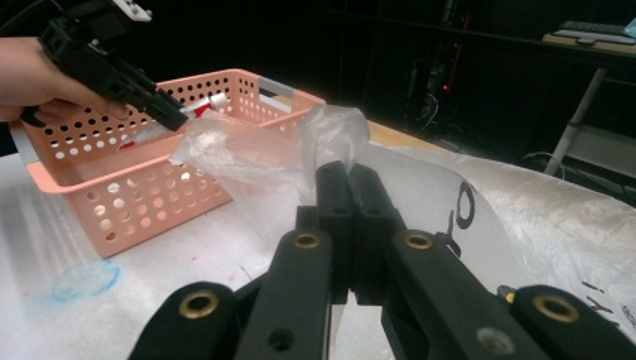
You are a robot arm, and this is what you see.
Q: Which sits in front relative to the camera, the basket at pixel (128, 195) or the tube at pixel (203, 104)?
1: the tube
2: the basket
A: 2
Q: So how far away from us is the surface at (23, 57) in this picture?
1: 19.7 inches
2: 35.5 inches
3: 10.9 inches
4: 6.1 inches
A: 3
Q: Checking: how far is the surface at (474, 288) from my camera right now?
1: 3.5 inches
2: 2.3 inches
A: 2
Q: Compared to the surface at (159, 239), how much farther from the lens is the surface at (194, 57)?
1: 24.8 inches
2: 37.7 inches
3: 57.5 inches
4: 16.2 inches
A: 2
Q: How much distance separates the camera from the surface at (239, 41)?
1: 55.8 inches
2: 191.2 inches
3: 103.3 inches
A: 1
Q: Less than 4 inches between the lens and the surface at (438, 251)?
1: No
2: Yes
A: 2
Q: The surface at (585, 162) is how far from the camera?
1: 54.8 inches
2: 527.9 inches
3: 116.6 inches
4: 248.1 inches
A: 1
